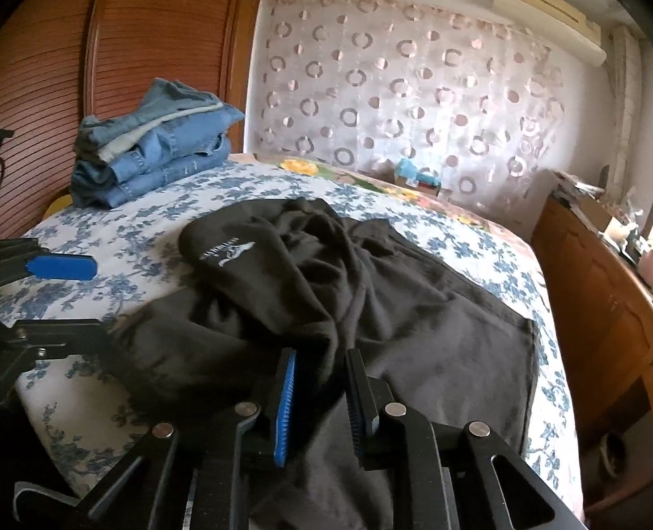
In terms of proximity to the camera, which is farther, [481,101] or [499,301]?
[481,101]

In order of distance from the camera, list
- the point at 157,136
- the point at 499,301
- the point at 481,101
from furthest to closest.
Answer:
the point at 481,101 > the point at 157,136 > the point at 499,301

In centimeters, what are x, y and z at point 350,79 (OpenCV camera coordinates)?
(17.1, -129.2, 160.6)

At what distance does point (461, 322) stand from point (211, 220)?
241 mm

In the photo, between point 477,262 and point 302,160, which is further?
point 302,160

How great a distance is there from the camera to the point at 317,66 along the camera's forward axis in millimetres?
1615

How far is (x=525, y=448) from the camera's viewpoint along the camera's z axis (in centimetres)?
12.6

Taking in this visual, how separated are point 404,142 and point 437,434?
1.969m

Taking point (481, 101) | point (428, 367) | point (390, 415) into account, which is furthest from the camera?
point (481, 101)

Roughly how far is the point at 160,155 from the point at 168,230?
0.385 ft

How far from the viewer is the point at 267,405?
75 millimetres

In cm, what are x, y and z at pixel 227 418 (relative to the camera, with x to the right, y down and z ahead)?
(-2.9, 4.3, 6.7)

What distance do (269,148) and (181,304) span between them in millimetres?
2169

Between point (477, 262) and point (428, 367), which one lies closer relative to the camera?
point (428, 367)

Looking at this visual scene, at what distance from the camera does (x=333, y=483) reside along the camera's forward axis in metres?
0.105

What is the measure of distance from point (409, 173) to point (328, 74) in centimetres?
90.9

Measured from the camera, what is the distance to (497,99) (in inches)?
51.60

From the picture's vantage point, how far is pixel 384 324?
0.206 meters

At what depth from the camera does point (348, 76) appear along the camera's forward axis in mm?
1595

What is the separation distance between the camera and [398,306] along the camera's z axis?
0.227m

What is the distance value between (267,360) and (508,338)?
8.19 inches

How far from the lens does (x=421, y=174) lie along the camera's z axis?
69.07 inches

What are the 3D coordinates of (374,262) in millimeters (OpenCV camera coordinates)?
(47, -3, 270)
